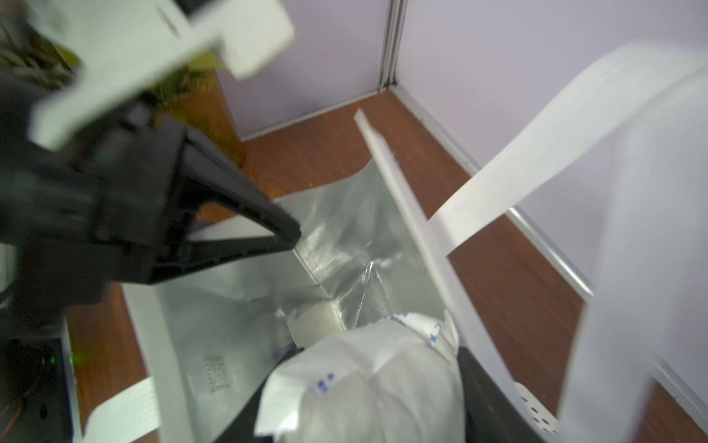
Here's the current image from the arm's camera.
**Question:** For this image, determine the depth of point 273,101.
**Answer:** 22.2 inches

**Question:** i need the depth for point 247,234
**Answer:** 6.3 inches

**Question:** depth check: point 95,218 vs point 427,90, which is farther
**Answer:** point 427,90

